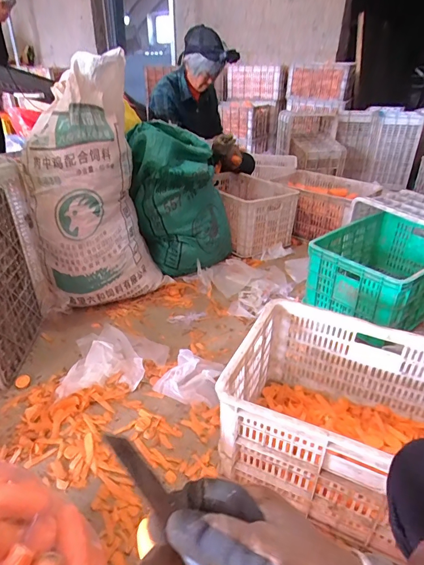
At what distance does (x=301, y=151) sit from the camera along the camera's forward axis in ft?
8.348

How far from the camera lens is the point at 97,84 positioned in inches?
42.65

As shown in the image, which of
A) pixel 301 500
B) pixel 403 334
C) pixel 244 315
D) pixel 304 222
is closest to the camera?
pixel 301 500

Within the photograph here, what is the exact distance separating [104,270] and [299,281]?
2.535 ft

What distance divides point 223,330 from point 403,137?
6.761 ft

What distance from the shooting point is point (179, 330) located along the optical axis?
48.12 inches

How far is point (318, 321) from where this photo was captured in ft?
2.855

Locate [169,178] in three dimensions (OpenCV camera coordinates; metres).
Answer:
(-0.150, -0.372, 1.281)

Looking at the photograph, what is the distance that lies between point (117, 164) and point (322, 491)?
1073mm

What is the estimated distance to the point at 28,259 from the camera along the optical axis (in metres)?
1.350

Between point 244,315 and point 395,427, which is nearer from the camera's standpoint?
point 395,427

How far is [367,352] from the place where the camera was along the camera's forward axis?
2.758 feet

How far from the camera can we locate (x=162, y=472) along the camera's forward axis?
794mm

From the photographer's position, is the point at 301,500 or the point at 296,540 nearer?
the point at 296,540

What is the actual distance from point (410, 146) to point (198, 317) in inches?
84.33

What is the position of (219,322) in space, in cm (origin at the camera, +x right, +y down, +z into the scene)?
(2.7, 14.0, 126.5)

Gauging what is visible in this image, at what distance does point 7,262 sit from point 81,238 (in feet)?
0.773

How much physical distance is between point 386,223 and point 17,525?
4.766 feet

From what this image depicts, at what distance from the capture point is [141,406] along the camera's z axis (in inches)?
36.94

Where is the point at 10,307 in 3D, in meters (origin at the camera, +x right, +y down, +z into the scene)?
(-0.572, 0.072, 1.021)

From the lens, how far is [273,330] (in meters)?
0.935

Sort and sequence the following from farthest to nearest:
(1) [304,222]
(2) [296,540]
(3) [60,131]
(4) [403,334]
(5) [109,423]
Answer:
(1) [304,222] > (3) [60,131] > (5) [109,423] > (4) [403,334] > (2) [296,540]

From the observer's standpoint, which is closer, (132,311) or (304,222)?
(132,311)
